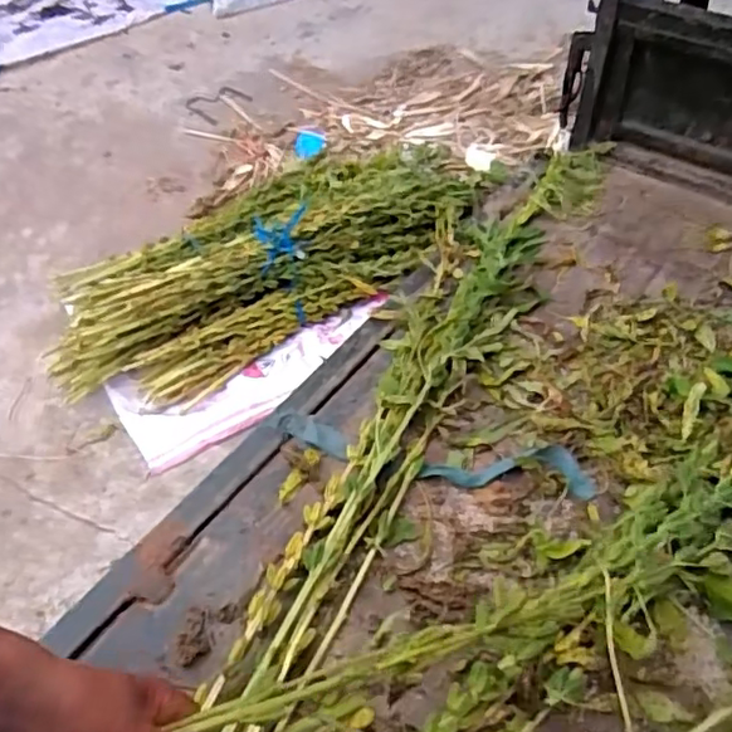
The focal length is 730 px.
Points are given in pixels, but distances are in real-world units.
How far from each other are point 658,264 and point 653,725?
0.70 metres

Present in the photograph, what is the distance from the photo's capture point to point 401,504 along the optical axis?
874 millimetres

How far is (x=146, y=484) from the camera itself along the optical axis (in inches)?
59.36

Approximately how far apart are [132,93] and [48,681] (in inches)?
95.00

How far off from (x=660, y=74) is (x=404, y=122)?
3.769 feet

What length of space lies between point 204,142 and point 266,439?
161.2cm

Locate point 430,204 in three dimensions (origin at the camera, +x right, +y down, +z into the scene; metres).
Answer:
(0.164, -0.408, 1.845)

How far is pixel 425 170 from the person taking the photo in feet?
6.74

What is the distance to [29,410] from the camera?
1.68 metres

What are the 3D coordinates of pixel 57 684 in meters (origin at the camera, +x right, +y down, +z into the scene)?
(-0.176, 0.182, 0.416)

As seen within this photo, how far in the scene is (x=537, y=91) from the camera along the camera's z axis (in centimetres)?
236.9

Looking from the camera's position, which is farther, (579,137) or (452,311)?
(579,137)

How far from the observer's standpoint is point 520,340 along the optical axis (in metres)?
1.03

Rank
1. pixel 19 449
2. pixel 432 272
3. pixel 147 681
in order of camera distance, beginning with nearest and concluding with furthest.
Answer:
pixel 147 681 → pixel 432 272 → pixel 19 449

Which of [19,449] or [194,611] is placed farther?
[19,449]

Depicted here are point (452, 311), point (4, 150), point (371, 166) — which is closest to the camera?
point (452, 311)

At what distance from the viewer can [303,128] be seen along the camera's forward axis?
2.25 metres

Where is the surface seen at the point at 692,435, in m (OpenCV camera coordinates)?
(0.405, 0.087, 0.907)

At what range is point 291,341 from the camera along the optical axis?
5.640ft

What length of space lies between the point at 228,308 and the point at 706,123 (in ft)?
3.32

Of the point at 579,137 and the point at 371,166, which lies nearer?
the point at 579,137

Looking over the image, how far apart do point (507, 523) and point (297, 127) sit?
174.8 centimetres

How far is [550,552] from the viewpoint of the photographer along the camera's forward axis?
81.9 centimetres
